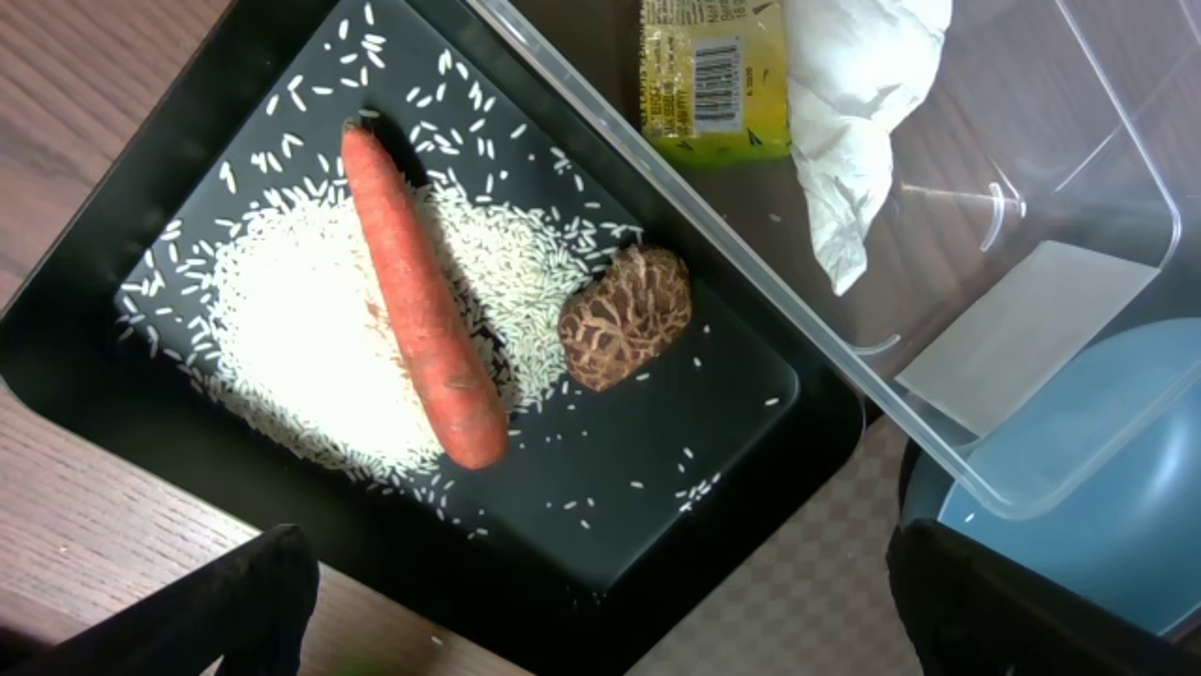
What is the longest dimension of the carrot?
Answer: 5.2 in
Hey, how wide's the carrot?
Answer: 0.9 in
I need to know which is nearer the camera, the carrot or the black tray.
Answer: the carrot
